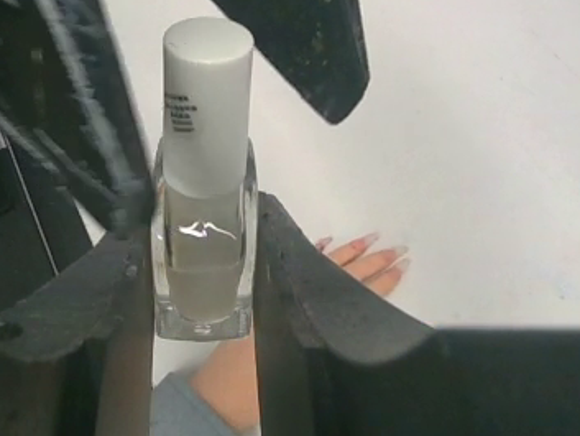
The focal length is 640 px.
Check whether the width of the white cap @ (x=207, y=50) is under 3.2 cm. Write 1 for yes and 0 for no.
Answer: 1
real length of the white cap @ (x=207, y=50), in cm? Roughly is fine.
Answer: It's about 3 cm long.
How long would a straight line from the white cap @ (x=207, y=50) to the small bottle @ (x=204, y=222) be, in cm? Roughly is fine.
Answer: 3 cm
